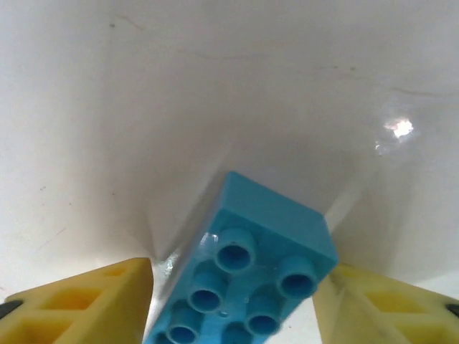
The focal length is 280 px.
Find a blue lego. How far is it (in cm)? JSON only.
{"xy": [263, 254], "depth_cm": 6.8}
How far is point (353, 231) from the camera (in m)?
0.082
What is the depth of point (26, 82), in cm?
7.3
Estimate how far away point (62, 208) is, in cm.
9.0
